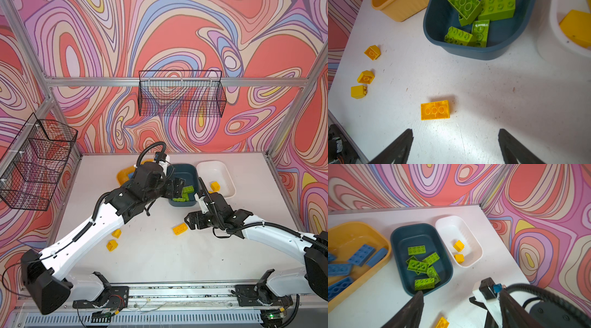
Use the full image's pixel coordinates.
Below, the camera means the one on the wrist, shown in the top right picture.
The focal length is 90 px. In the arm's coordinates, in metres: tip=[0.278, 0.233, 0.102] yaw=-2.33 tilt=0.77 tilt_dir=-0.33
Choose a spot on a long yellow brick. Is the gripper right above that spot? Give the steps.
Long yellow brick: at (435, 110)
Spot straight below the gripper: (470, 119)
Offset right in the image ~ -0.067 m
Offset up in the image ~ 0.017 m
Image right, in the arm's axes = (cos(yaw), sin(yaw)) = (cos(-2.33), sin(-2.33)) = (-0.688, -0.725)
Image up, in the arm's axes = (-sin(yaw), cos(yaw)) = (0.725, -0.688)
Move = offset right * image right + offset up * image up = -0.067 * (-0.688, -0.725) + 0.017 * (0.725, -0.688) = (0.058, 0.037) m
Goal = tip + move = (0.278, 0.233) + (0.058, 0.037) = (0.336, 0.270) m
Length of the move = sqrt(0.058**2 + 0.037**2) = 0.069 m
Lined up (within 0.02 m)? 0.069 >= 0.02, so no
